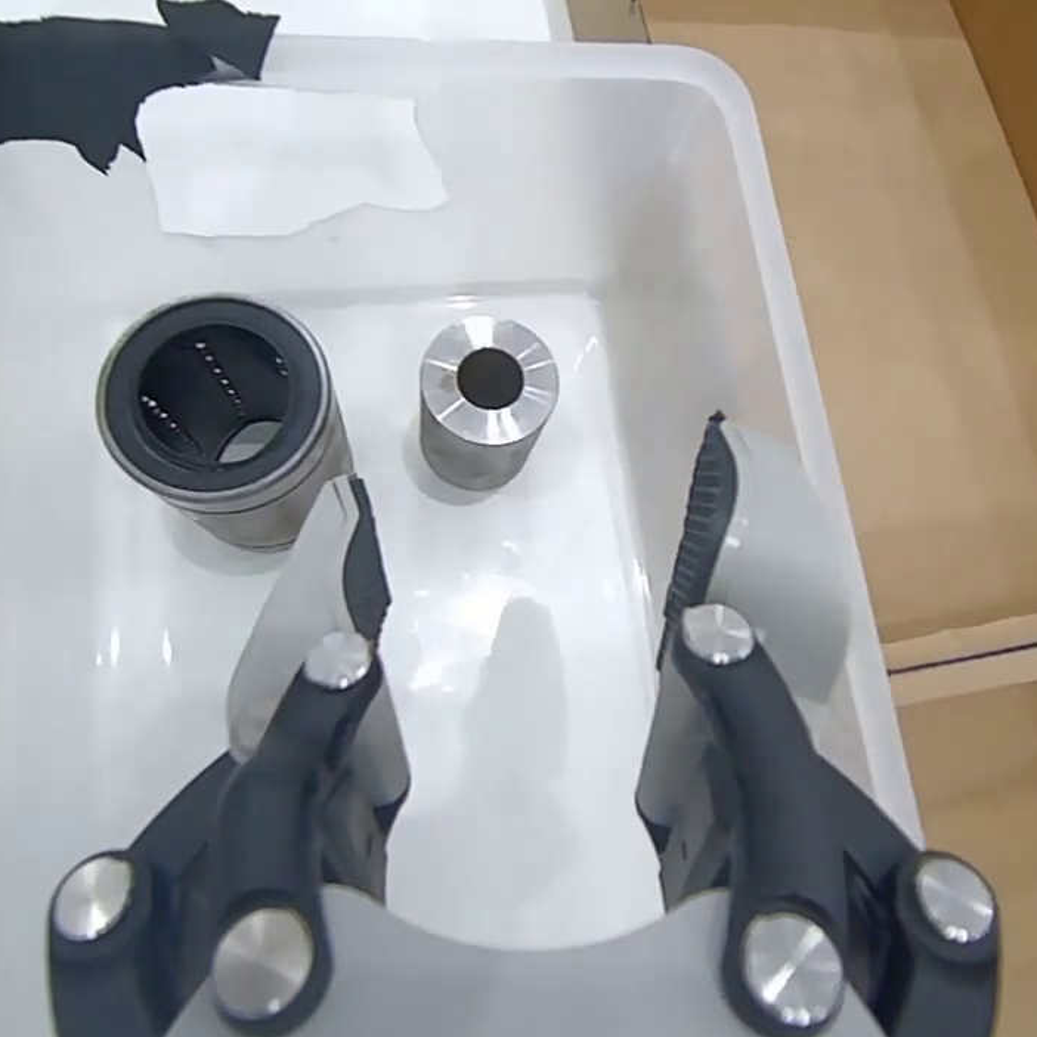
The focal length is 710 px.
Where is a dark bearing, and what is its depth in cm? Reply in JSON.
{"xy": [217, 415], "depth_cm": 20.9}
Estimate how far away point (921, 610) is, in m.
0.250
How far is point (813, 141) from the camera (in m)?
0.300
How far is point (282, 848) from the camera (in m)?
0.066
